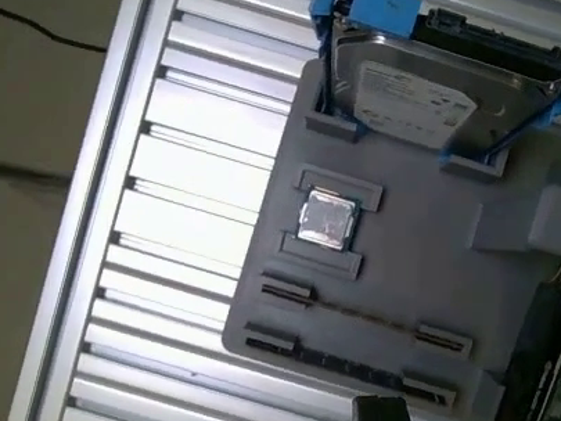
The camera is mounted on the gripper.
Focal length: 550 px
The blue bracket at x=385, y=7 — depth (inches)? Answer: about 9 inches
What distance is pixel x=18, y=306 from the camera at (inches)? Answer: about 47 inches
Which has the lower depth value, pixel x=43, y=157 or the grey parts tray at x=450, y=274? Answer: the grey parts tray at x=450, y=274
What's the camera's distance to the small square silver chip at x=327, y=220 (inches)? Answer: about 14 inches
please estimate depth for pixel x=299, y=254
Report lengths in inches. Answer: about 14 inches
